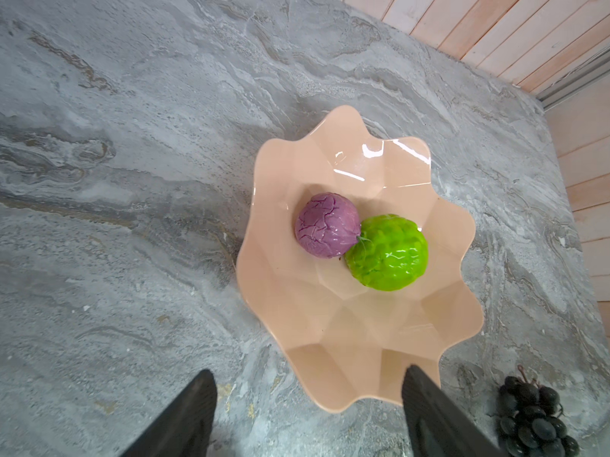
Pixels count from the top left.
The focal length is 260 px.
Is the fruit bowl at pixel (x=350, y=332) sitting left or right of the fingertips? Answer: right
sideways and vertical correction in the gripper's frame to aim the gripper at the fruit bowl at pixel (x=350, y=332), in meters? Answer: 0.043m to the right, then 0.101m down
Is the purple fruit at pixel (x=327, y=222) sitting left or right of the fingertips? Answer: right
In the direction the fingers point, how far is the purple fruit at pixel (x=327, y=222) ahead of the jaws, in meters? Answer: about 0.137m
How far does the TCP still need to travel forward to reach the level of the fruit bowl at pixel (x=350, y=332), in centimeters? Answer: about 12.0cm
